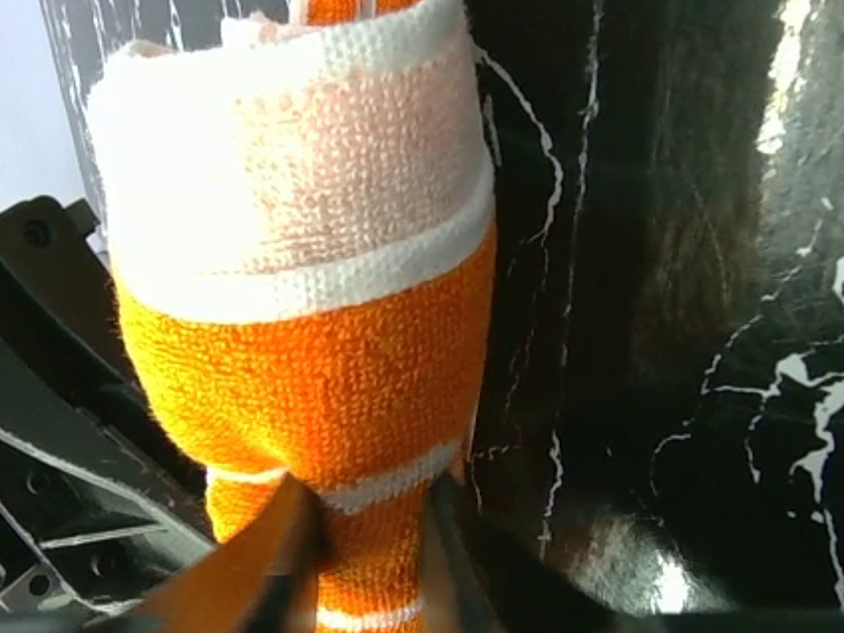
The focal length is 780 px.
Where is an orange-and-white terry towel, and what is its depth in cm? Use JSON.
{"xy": [295, 170], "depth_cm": 8.9}
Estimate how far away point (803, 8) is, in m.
0.075
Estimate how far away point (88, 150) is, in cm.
55.8
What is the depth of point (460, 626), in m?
0.081
